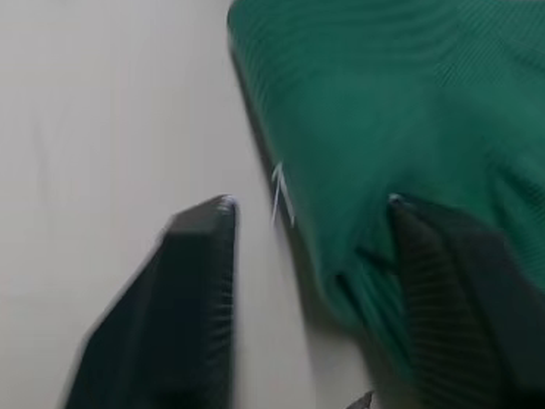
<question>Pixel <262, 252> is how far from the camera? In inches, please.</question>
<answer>4.6</answer>
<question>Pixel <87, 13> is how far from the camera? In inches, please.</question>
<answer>5.1</answer>
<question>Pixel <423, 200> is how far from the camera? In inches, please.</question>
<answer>3.7</answer>
